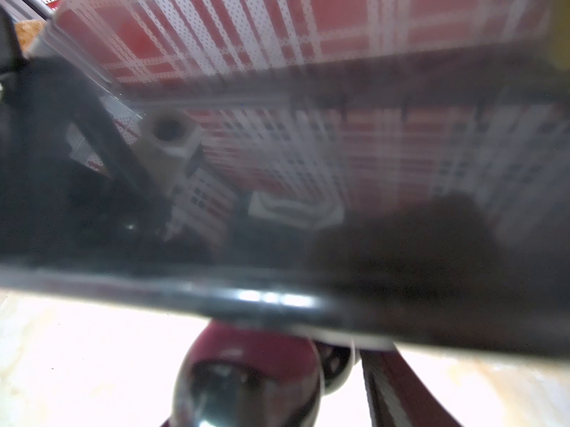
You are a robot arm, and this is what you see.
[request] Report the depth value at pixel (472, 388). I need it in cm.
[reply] 14.8
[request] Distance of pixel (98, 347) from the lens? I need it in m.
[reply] 0.276
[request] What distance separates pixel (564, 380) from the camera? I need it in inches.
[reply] 5.2
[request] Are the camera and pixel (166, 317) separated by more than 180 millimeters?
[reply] yes
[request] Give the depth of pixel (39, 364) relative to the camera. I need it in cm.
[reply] 29.8
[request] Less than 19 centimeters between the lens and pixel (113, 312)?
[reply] no
